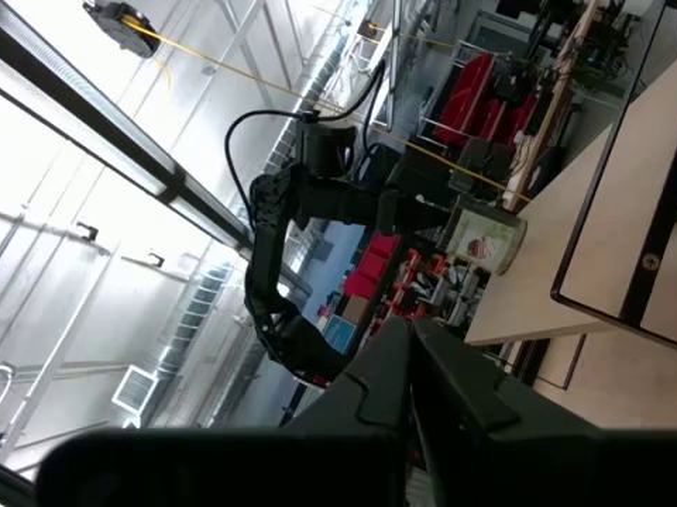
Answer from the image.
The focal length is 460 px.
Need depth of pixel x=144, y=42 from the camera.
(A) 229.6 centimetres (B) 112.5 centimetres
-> (A)
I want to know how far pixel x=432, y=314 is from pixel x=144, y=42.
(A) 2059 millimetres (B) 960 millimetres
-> (A)
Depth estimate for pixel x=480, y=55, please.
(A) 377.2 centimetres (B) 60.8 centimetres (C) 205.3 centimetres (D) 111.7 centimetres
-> (A)
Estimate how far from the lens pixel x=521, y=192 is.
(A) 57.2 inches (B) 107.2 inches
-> (B)
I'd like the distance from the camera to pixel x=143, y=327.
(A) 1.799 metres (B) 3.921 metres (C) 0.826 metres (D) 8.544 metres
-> (B)
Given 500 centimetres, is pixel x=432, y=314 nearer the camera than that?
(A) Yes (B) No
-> (A)
